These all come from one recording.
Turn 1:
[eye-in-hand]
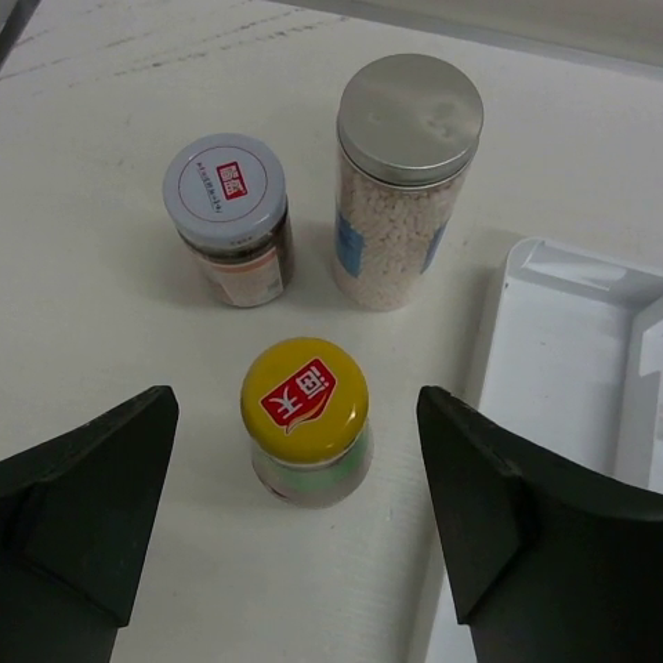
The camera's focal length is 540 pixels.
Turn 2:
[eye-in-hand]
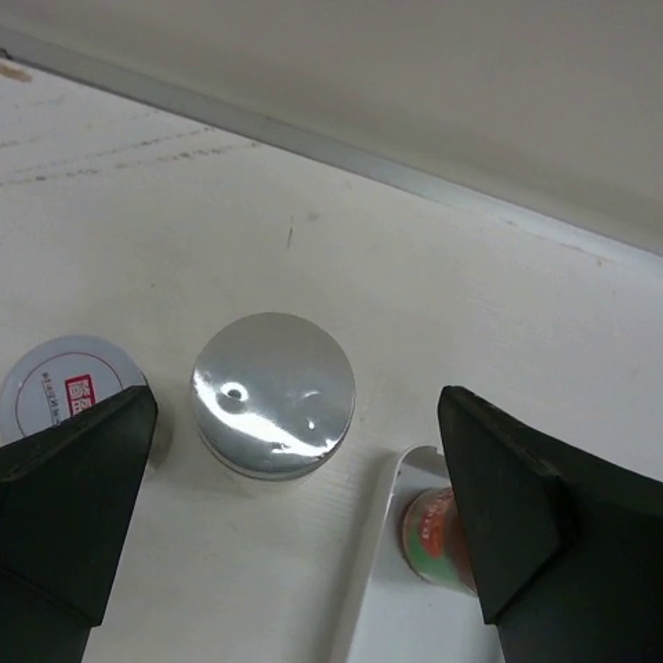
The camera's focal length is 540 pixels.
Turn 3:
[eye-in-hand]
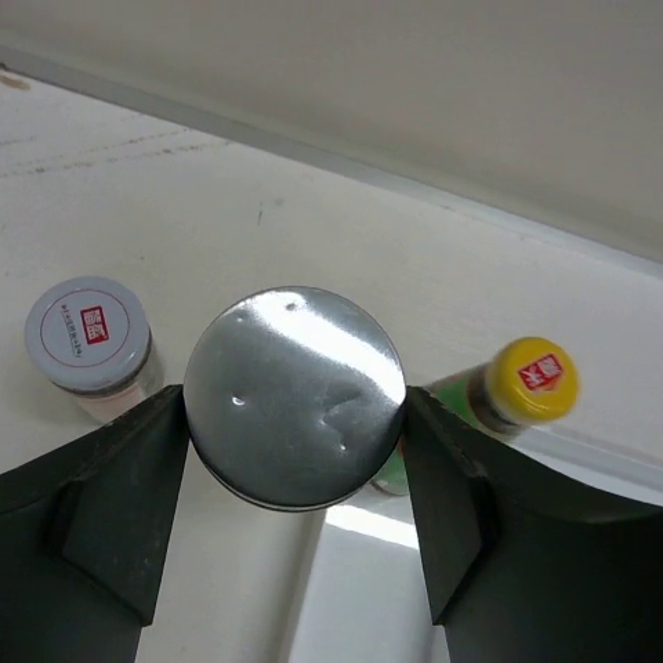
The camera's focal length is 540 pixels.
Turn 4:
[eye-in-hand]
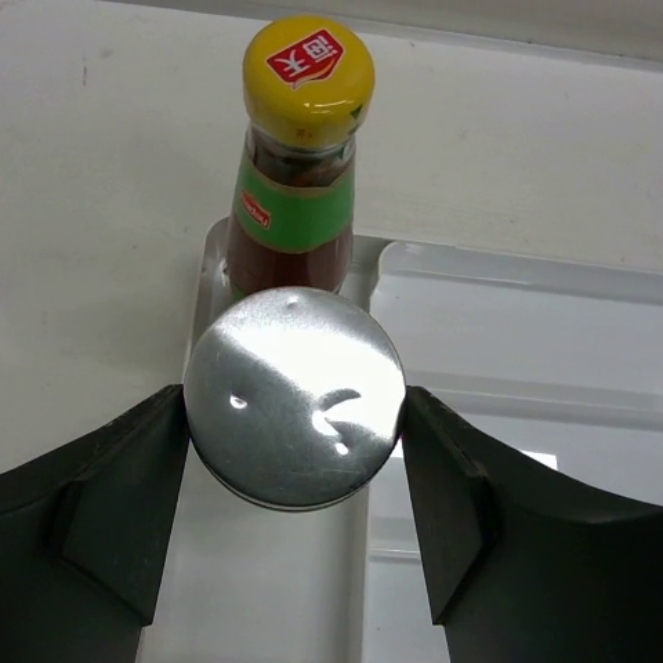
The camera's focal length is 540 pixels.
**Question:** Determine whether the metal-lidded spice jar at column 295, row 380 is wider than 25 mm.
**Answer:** Yep

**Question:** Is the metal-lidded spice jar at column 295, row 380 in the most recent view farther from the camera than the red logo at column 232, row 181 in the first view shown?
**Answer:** Nope

